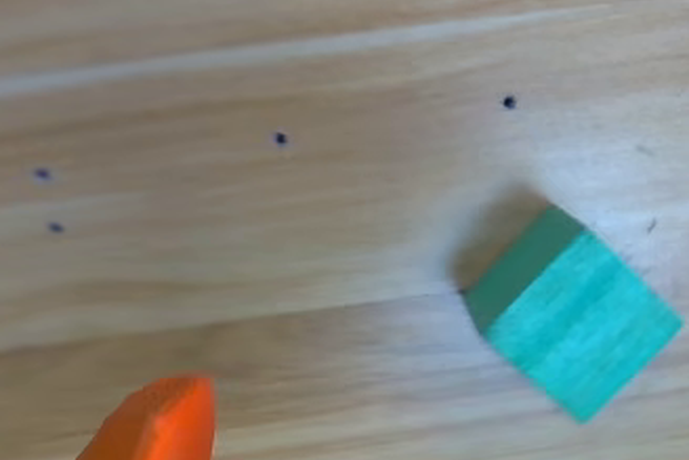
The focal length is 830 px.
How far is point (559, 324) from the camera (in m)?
0.22
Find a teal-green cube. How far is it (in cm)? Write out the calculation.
Pixel: (559, 303)
Edges: (506, 252), (631, 377)
Span in the image = sqrt((631 - 506)^2 + (377 - 252)^2) = 177 px
Physical span ≈ 5.1 cm
Distance = focal length * physical span / span in the image = 830 * 5.1 / 177 = 23.9 cm
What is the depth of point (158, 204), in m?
0.24
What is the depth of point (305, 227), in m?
0.25
